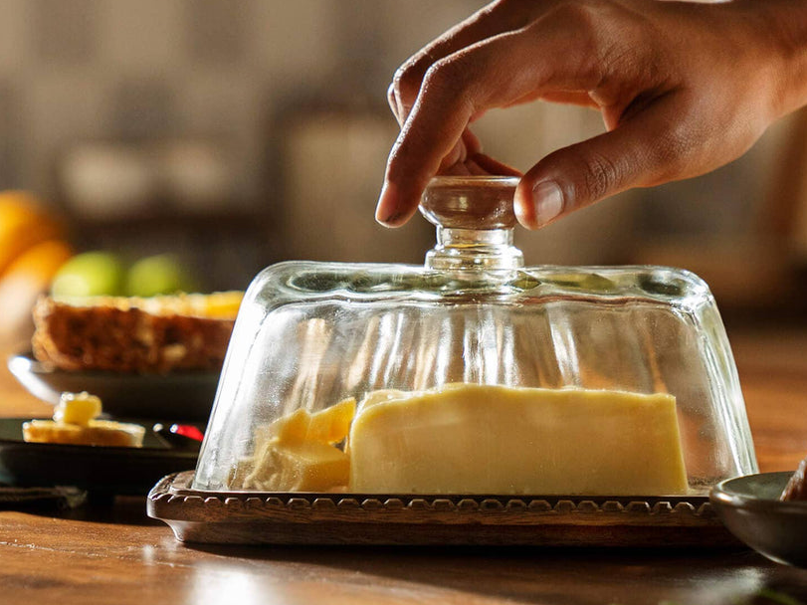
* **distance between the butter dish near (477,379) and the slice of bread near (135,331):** 30.5 centimetres
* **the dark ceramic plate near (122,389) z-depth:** 93.9 centimetres
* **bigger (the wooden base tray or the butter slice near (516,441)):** the wooden base tray
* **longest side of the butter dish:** 15.7 centimetres
